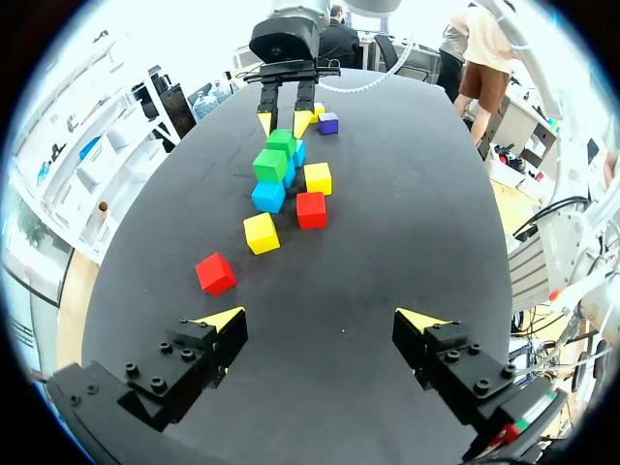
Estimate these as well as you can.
How do the red cube at (215, 274) and the spot at (267, 106) compare, which is closer to the camera?
Answer: red cube at (215, 274)
Which one is deeper in the image, the spot at (292, 269) or the spot at (413, 194)?
Answer: spot at (413, 194)
